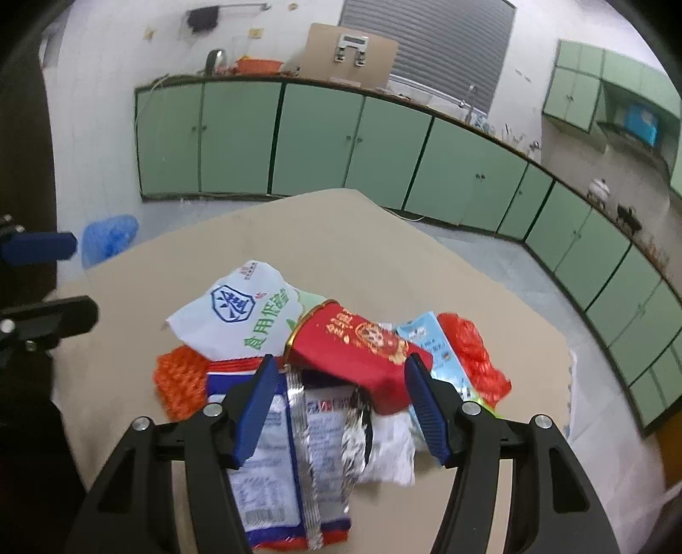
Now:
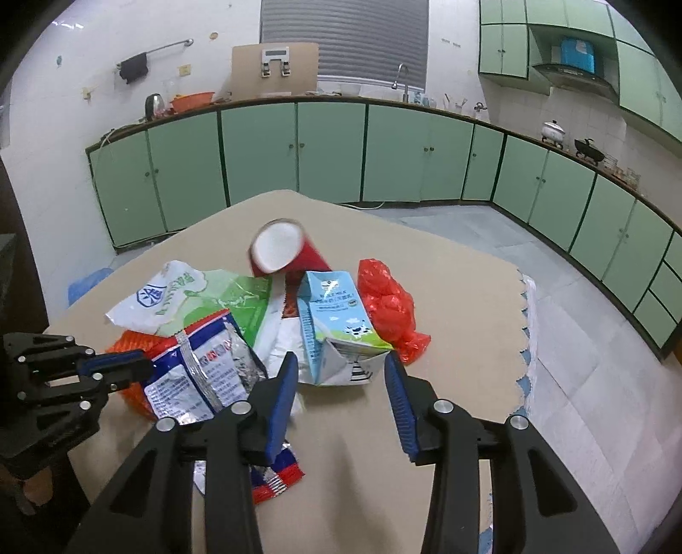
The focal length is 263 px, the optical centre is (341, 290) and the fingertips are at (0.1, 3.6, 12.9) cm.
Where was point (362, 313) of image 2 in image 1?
[460, 371]
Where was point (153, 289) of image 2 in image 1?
[233, 294]
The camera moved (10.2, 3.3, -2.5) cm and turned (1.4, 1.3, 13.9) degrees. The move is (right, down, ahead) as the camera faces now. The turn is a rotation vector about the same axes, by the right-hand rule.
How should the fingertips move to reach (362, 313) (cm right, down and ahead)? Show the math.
Match in image 1: (460, 371)
Lens distortion: too large to triangulate
Depth ≈ 21.5 cm
Right of the camera = (x - centre x) * depth / focal length = (362 - 341) * 21.5 / 263 = 1.7 cm
Down from the camera = (y - centre y) * depth / focal length = (313 - 290) * 21.5 / 263 = 1.9 cm
From the fingertips = (right, down, depth) - fingertips = (1.7, 1.9, 21.5) - (0.1, 3.6, 12.9) = (1.6, -1.7, 8.6) cm
Would closing now pinch that exact spot? no
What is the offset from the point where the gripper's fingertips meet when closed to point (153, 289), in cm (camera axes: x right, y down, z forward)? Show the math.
Match in image 1: (233, 294)
Lens distortion: too large to triangulate
Depth ≈ 20.6 cm
Right of the camera ≈ -18.0 cm
Down from the camera ≈ -0.1 cm
From the fingertips = (right, down, depth) - fingertips = (-18.0, -0.1, 20.6) - (0.1, 3.6, 12.9) = (-18.1, -3.7, 7.7) cm
Would closing now pinch that exact spot? no
